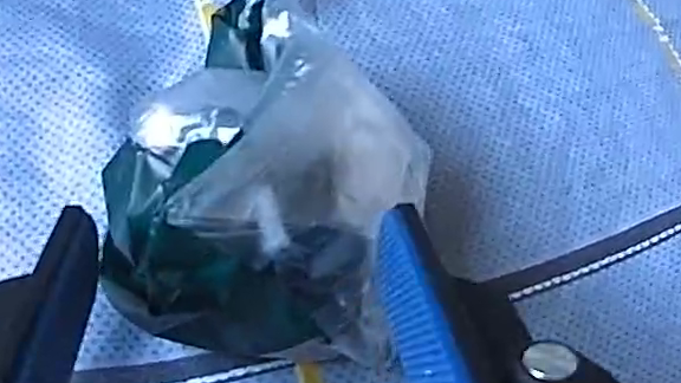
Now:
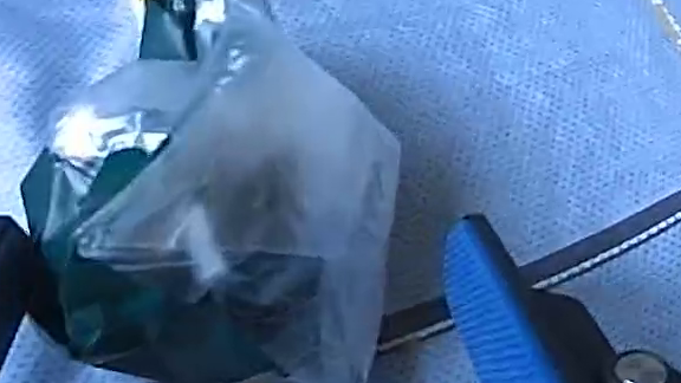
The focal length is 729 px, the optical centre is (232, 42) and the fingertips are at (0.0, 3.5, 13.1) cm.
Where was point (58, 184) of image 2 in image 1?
[140, 170]
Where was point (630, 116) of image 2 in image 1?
[637, 139]
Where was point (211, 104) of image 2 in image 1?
[278, 104]
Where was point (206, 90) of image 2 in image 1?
[273, 92]
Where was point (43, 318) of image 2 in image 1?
[125, 284]
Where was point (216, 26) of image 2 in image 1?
[281, 41]
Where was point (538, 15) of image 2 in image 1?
[557, 47]
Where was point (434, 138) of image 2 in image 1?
[461, 150]
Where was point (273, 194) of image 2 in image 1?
[329, 180]
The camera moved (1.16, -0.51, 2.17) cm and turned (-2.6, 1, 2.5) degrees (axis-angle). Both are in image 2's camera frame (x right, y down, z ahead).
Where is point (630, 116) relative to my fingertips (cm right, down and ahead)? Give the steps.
Match in image 1: (637, 139)
Lens distortion: large, but it has little effect on this depth
With the camera's turn undone = (637, 139) rotated by (2.6, -1, -2.5) degrees = (622, 88)
Shift in y = 88 - 116 = -28 px
Pixels from centre = 88 - 42 = 46 px
Depth = (focal length · move down - pixels from centre · move ahead) / shift = (729 · (-0.51) - 46 · 2.17) / (-28) = (-371.79 - 99.82) / (-28) = -471.61 / (-28) = 16.8 cm
Right of the camera ≈ 10.3 cm
Down from the camera ≈ 1.9 cm
From the fingertips = (right, down, depth) - fingertips = (10.3, 1.9, 16.8) - (0.0, 3.5, 13.1) = (10.3, -1.6, 3.7) cm
Between the fingers? no
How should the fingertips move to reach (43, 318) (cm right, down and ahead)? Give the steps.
Match in image 1: (125, 284)
Lens distortion: too large to triangulate
Estimated depth ≈ 11.1 cm
Right of the camera ≈ -3.1 cm
Down from the camera ≈ 4.6 cm
From the fingertips = (right, down, depth) - fingertips = (-3.1, 4.6, 11.1) - (0.0, 3.5, 13.1) = (-3.1, 1.1, -2.0) cm
Between the fingers? maybe
